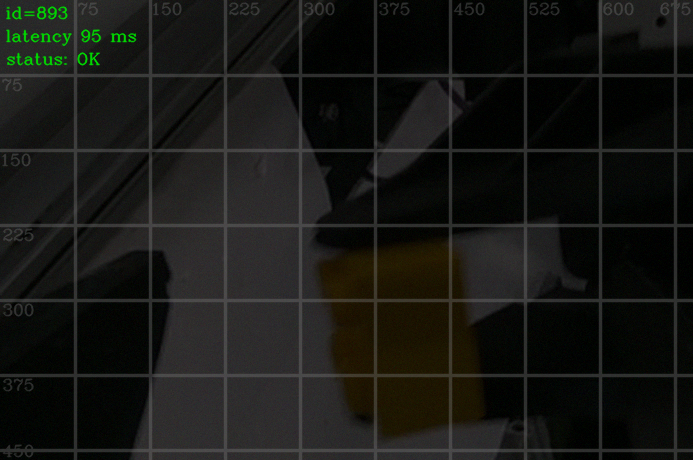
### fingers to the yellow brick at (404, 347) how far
14 mm away.

